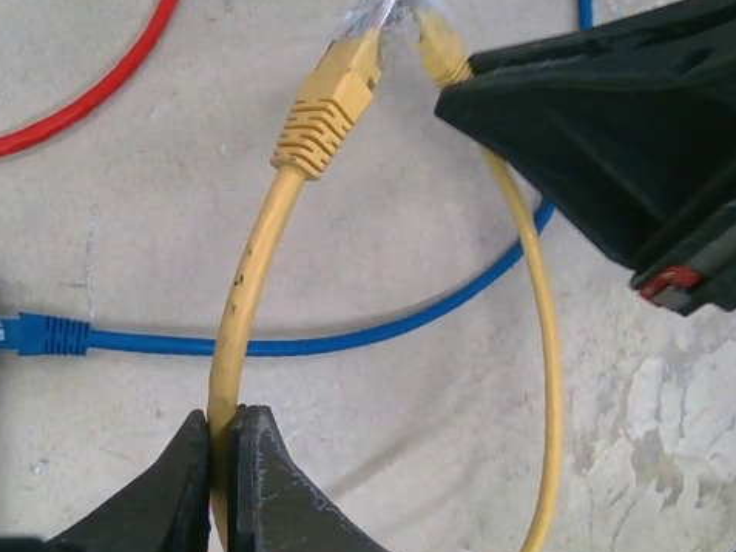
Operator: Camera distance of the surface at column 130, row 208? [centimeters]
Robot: 22.3 centimeters.
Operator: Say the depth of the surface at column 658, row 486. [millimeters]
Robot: 367 millimeters.
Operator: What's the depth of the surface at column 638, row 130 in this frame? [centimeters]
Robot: 19.2 centimeters.
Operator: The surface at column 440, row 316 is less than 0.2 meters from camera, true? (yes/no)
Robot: No.
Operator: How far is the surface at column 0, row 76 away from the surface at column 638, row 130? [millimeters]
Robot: 192 millimeters.
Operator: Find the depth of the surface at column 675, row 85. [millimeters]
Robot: 169 millimeters.
